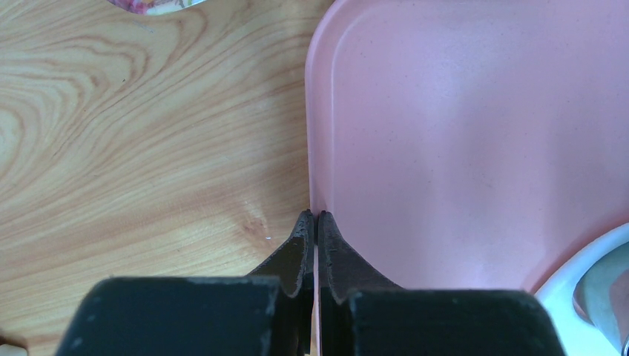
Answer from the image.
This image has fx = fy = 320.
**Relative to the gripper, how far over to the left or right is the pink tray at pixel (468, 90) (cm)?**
6.0 centimetres right.

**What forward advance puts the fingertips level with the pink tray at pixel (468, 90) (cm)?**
2.7 centimetres.

